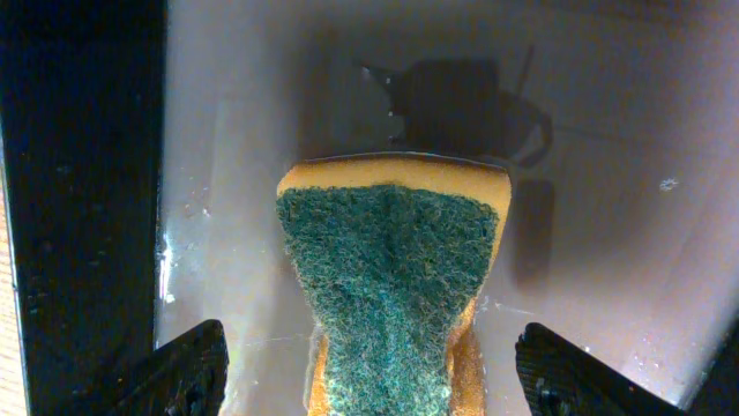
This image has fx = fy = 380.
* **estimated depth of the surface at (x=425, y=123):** 3.9 in
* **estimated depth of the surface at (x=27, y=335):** 3.6 in
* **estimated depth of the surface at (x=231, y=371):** 5.3 in
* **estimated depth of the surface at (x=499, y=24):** 3.6 in
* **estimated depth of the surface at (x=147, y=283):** 4.8 in
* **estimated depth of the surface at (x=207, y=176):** 4.5 in
